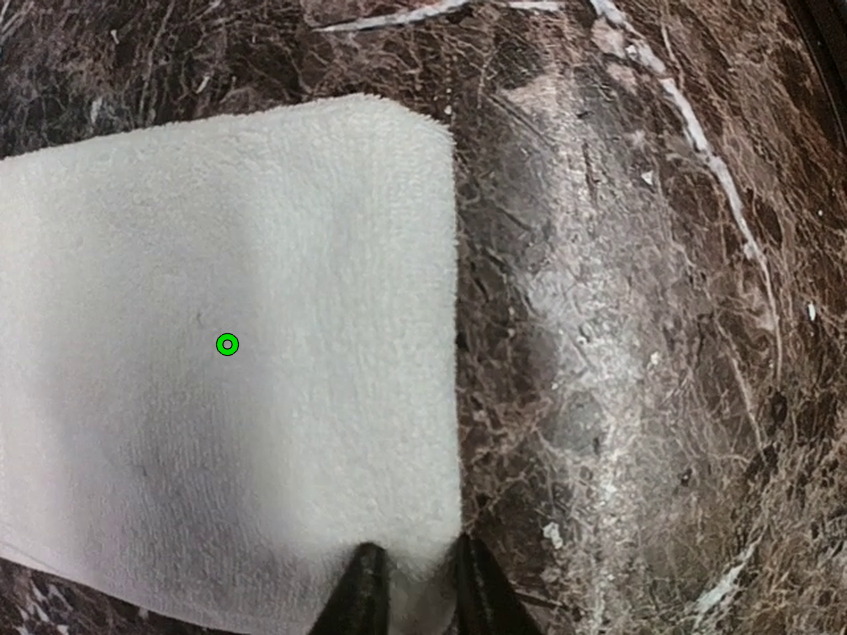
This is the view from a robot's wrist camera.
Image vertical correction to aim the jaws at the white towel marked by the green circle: up
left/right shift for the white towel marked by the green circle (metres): 0.042 left
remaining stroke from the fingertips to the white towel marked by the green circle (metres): 0.019
